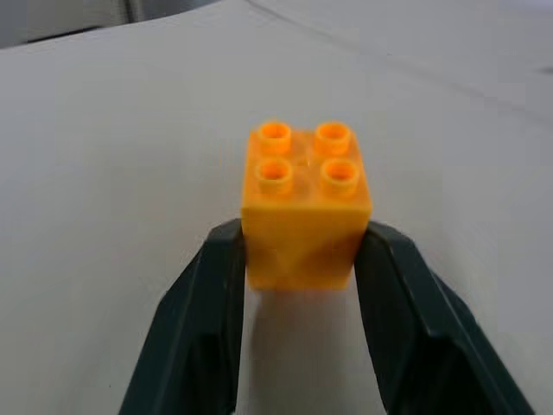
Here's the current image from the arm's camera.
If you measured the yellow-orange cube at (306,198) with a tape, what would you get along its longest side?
~45 mm.
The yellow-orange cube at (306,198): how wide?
~30 mm.
